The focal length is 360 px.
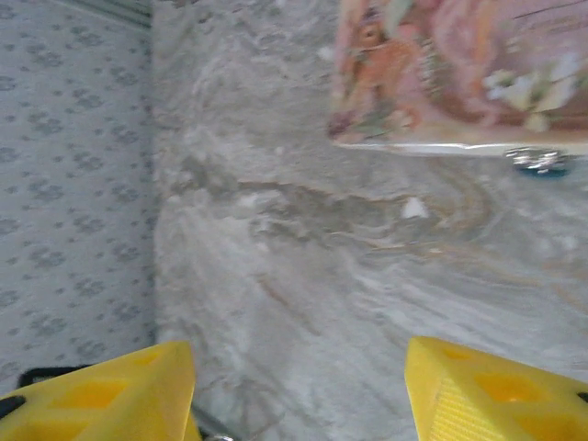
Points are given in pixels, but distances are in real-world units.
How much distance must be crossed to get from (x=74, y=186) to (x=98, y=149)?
8.2cm

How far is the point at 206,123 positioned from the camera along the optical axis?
52.5cm

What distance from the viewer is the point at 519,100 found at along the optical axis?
0.160 meters

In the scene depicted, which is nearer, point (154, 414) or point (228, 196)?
point (154, 414)

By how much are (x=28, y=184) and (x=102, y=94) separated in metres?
0.212

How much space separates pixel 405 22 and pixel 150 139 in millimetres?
650

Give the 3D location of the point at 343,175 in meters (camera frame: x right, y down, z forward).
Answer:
(0.046, -0.043, 0.342)

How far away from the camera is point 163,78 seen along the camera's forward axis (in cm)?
63.2

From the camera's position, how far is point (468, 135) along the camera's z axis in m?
0.177

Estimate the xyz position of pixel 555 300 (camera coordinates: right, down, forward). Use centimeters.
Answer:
(16.2, 5.0, 22.1)

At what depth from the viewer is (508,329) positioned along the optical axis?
0.240 meters

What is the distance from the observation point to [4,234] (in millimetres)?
572

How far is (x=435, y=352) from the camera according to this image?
8.0cm

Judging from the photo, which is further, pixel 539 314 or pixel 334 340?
pixel 334 340

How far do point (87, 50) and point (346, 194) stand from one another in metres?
0.612

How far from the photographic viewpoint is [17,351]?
1.906ft

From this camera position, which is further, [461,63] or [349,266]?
[349,266]

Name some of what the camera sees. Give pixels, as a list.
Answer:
- padlock (542, 164)
